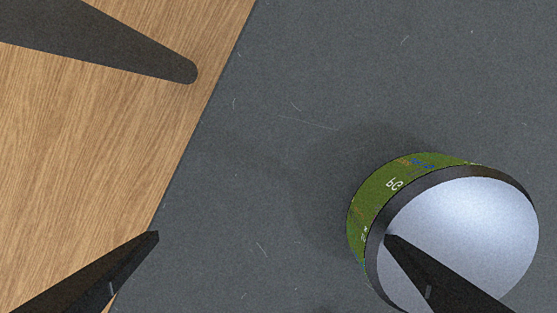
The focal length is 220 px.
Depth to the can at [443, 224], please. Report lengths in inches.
The can at [443, 224] sits about 3.8 in away.

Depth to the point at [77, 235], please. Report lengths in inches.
The point at [77, 235] sits about 36.4 in away.

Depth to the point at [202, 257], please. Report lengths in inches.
The point at [202, 257] sits about 5.4 in away.

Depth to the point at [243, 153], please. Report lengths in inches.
The point at [243, 153] sits about 4.8 in away.

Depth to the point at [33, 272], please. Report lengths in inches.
The point at [33, 272] sits about 37.8 in away.

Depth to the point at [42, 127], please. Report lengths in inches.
The point at [42, 127] sits about 32.1 in away.

